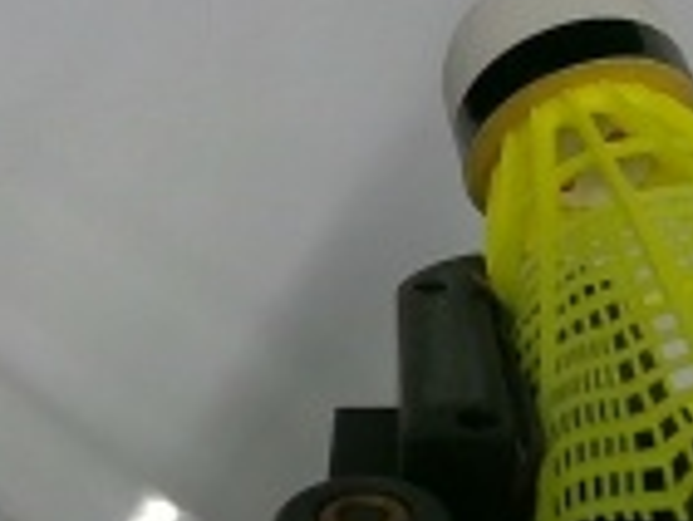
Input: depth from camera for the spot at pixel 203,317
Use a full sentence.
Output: The picture puts the spot at pixel 203,317 at a depth of 26.0 cm.
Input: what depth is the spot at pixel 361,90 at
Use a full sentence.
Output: The depth at the spot at pixel 361,90 is 25.6 cm.
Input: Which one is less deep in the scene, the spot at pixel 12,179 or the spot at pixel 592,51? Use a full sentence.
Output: When the spot at pixel 12,179 and the spot at pixel 592,51 are compared by distance to the camera, the closer is the spot at pixel 592,51.
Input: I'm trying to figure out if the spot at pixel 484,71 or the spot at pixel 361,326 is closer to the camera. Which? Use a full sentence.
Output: Between the spot at pixel 484,71 and the spot at pixel 361,326, the one closer to the camera is the spot at pixel 484,71.
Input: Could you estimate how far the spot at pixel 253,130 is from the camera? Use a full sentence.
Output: From the lens, the spot at pixel 253,130 is about 26.3 cm away.
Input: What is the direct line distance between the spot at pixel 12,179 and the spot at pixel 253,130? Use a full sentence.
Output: Measured in 3D, the distance from the spot at pixel 12,179 to the spot at pixel 253,130 is 6.7 cm.
